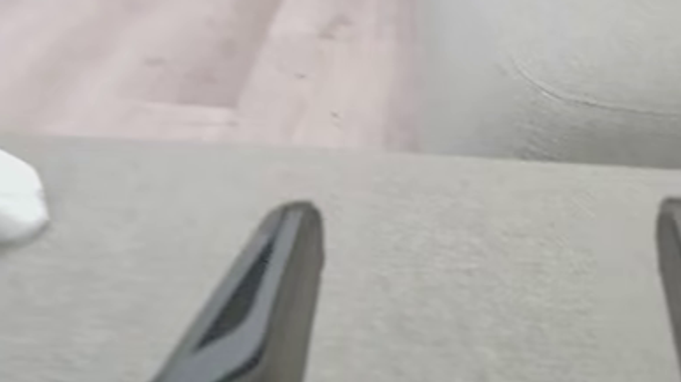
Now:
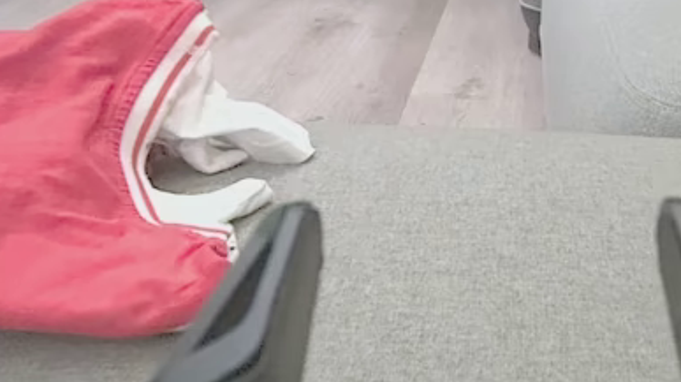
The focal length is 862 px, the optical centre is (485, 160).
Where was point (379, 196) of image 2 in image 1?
[127, 315]
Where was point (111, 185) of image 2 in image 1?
out of view
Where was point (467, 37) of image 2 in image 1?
out of view
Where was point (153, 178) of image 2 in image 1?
out of view
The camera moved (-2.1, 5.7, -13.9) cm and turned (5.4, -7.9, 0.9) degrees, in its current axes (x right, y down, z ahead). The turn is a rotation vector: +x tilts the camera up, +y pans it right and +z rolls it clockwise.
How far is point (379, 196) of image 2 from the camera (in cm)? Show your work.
Match in image 1: (127, 315)
Lens distortion: small
With the camera's turn undone = (127, 315) rotated by (-5.4, 7.9, -0.9) degrees = (257, 396)
Shift in y = 396 − 196 = 200 px
Pixels from centre = 396 − 160 = 236 px
Depth = (focal length × move down − pixels from centre × move ahead) ÷ shift = (862 × 5.7 − 236 × (-13.9)) ÷ 200 = (4913.4 − (-3280.4)) ÷ 200 = 8193.8 ÷ 200 = 41.0 cm
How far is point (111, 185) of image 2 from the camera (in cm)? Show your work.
Match in image 1: out of view, so can't triangulate
Depth by eye ≈ 35.8 cm
